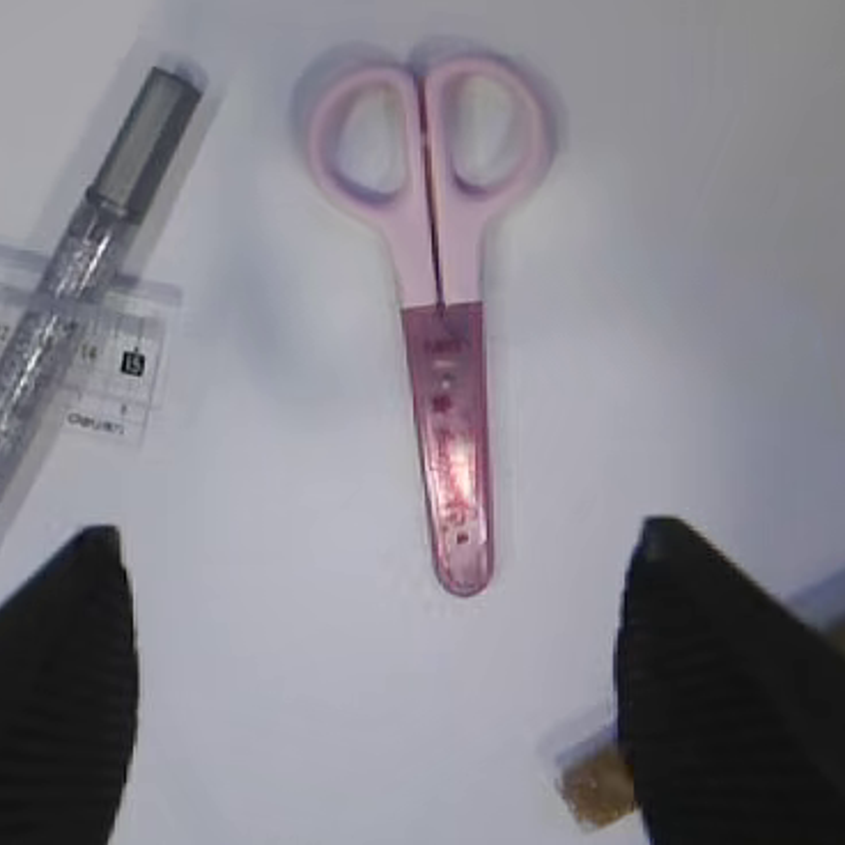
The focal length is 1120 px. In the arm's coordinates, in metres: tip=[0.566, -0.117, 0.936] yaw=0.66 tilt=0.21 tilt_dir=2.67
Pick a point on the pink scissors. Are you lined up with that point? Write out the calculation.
Pink scissors: at (435, 281)
Spot straight below the gripper: (414, 289)
Error right in the picture ≈ 0.004 m
Error up in the picture ≈ 0.002 m
Picture right, in the arm's axes = (cos(yaw), sin(yaw)) = (cos(0.66), sin(0.66)) = (0.790, 0.613)
Picture up, in the arm's axes = (-sin(yaw), cos(yaw)) = (-0.613, 0.790)
Move = error right * picture right + error up * picture up = 0.004 * (0.790, 0.613) + 0.002 * (-0.613, 0.790) = (0.002, 0.004) m
Goal = tip + move = (0.566, -0.117) + (0.002, 0.004) = (0.568, -0.113) m
Length of the move = sqrt(0.002^2 + 0.004^2) = 0.004 m
Lined up (within 0.02 m)? 0.004 < 0.02, so yes
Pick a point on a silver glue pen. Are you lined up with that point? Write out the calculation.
Silver glue pen: at (51, 327)
Spot straight below the gripper: (414, 289)
Error right in the picture ≈ -0.082 m
Error up in the picture ≈ -0.009 m
Picture right, in the arm's axes = (cos(yaw), sin(yaw)) = (cos(0.66), sin(0.66)) = (0.790, 0.613)
Picture up, in the arm's axes = (-sin(yaw), cos(yaw)) = (-0.613, 0.790)
Move = error right * picture right + error up * picture up = -0.082 * (0.790, 0.613) + (-0.009) * (-0.613, 0.790) = (-0.059, -0.057) m
Goal = tip + move = (0.566, -0.117) + (-0.059, -0.057) = (0.507, -0.174) m
Length of the move = sqrt((-0.059)^2 + (-0.057)^2) = 0.082 m
Lined up (within 0.02 m)? 0.082 >= 0.02, so no
